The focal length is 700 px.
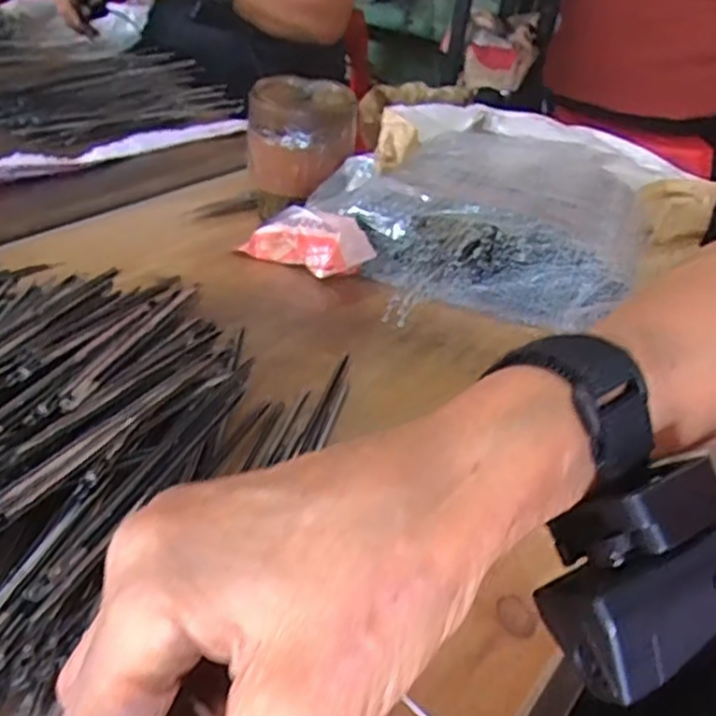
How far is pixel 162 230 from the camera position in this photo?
0.570 meters

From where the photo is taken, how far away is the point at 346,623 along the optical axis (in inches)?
5.60

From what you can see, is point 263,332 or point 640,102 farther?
point 640,102

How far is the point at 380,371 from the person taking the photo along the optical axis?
17.65 inches

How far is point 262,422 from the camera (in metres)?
0.385

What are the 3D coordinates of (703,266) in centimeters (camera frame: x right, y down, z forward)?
(11.3, -3.0, 22.7)

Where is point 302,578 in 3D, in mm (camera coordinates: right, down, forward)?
(-12, 46, 146)

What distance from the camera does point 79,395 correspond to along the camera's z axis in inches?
13.07

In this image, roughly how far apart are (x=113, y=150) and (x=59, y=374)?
396 millimetres

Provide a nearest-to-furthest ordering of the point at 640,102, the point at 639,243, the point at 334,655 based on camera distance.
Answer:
the point at 334,655 → the point at 639,243 → the point at 640,102

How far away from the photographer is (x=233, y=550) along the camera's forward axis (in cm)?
15.0

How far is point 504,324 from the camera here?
495mm

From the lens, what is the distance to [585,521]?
0.184 m

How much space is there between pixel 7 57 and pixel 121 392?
0.803 metres

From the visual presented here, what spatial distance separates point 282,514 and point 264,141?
44.7cm

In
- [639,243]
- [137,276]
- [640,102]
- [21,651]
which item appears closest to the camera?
[21,651]

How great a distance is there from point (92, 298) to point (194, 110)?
478mm

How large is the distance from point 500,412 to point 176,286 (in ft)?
1.186

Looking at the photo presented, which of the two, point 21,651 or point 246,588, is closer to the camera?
point 246,588

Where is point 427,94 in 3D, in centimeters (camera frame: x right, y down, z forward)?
(21.6, -81.6, 215.9)

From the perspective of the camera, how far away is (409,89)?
6.942 ft

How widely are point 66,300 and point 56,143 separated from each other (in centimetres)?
35.7

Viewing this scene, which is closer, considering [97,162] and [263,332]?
[263,332]
